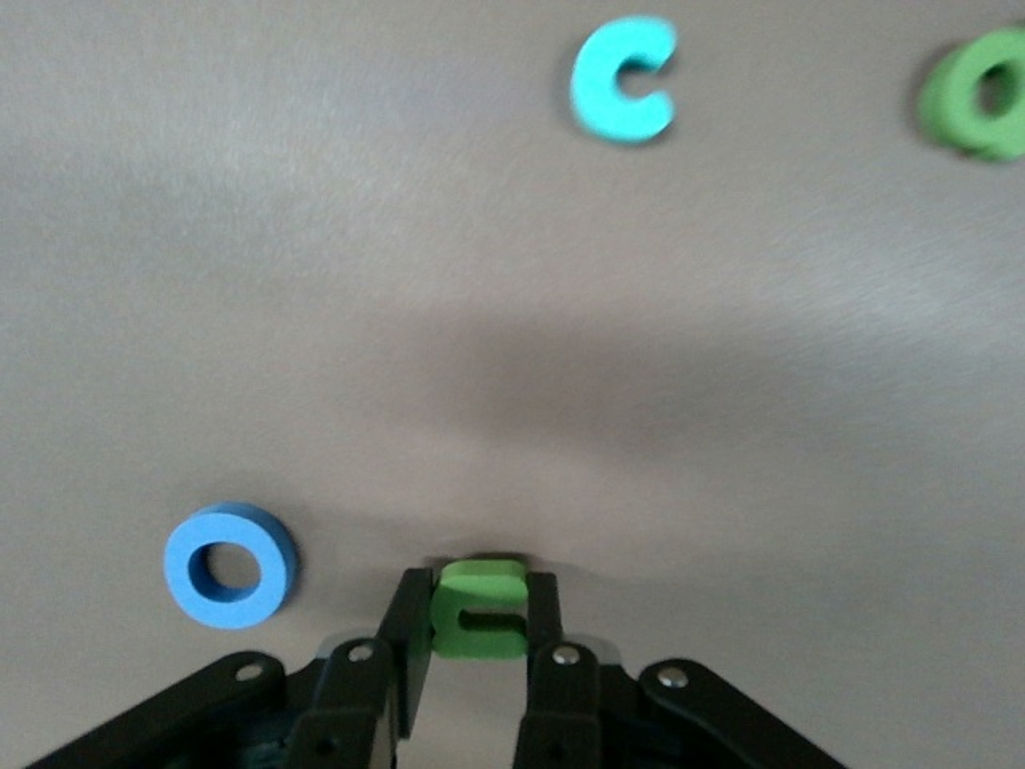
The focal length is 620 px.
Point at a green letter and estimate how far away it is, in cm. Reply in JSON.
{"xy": [481, 606], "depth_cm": 15.2}
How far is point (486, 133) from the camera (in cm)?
14.4
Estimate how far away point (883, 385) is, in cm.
15.6
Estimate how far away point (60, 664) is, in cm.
17.1
